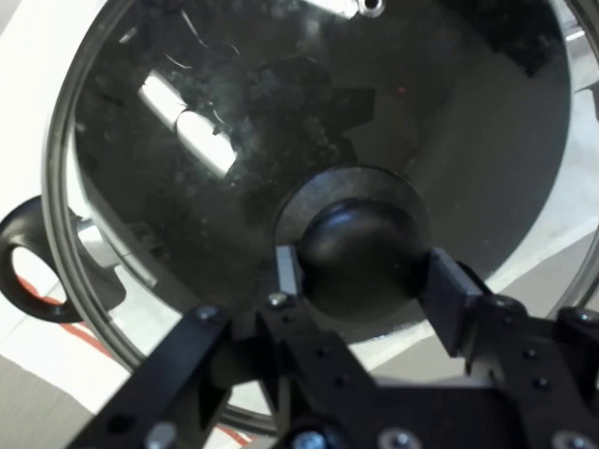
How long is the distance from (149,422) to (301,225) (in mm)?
100

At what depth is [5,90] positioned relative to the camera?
0.320 m

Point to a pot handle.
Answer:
[20, 275]

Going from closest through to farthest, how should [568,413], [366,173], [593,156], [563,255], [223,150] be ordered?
[568,413], [366,173], [223,150], [593,156], [563,255]

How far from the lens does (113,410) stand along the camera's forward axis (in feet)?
0.274

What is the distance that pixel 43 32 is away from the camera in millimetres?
303

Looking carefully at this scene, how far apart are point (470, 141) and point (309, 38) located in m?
0.091

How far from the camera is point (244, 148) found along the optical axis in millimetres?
211

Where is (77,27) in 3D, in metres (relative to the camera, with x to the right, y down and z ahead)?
(-0.149, -0.133, 0.301)

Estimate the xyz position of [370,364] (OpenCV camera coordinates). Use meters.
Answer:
(0.073, 0.145, 0.476)

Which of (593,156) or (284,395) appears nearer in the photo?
(284,395)

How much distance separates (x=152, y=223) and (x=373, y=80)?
0.123 meters

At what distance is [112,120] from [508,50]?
177 millimetres

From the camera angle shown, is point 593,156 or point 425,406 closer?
point 425,406

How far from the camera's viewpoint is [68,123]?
0.195 meters

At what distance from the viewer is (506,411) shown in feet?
0.294

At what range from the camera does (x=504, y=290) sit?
422 millimetres

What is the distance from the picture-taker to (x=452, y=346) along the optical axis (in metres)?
0.143

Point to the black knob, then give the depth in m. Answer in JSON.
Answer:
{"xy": [363, 249], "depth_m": 0.161}

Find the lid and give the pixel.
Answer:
(310, 137)
